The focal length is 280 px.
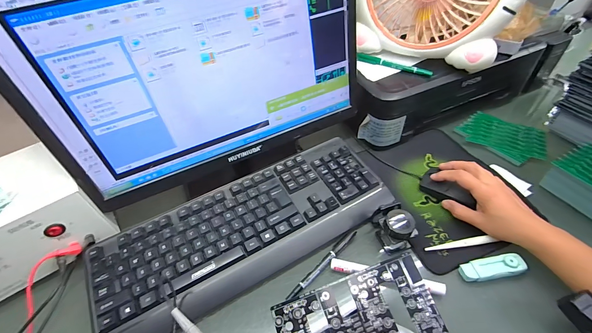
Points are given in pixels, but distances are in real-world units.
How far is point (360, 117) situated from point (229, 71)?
25.1cm

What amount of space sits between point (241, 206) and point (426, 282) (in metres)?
0.274

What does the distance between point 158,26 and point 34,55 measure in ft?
0.408

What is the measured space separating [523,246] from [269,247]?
0.332 metres

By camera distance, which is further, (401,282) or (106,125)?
(106,125)

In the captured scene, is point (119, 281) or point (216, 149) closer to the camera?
point (119, 281)

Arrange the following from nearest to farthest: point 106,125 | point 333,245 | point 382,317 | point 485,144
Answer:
point 382,317 → point 106,125 → point 333,245 → point 485,144

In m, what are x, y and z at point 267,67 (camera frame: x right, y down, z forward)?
(-0.041, -0.142, 0.407)

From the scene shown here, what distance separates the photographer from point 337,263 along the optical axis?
385 millimetres

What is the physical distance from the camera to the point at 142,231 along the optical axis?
404 millimetres

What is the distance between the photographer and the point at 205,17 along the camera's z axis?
1.105 ft

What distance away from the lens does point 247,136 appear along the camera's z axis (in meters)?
0.446

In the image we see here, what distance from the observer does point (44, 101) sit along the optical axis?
1.026 ft

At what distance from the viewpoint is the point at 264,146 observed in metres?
0.467

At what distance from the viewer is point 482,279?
0.358 m

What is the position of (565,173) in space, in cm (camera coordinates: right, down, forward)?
(40.0, 1.0, 42.1)

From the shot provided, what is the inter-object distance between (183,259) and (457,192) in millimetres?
405

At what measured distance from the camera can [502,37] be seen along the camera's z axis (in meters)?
0.515

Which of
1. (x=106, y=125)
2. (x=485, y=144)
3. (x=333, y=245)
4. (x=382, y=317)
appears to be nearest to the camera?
(x=382, y=317)

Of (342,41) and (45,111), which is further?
(342,41)

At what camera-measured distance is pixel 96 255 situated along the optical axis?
38.7cm

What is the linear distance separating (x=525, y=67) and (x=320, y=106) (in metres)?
0.432

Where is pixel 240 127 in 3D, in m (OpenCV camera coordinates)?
(-0.085, -0.059, 0.431)
